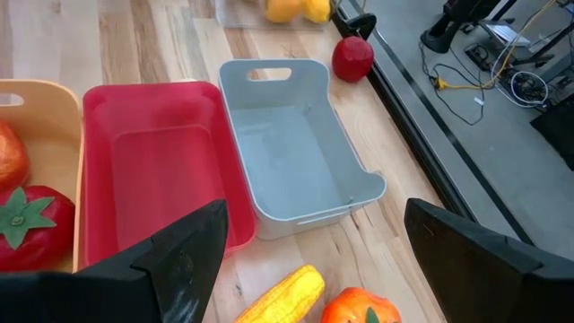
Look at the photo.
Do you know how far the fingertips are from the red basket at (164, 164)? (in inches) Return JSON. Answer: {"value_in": 10.2}
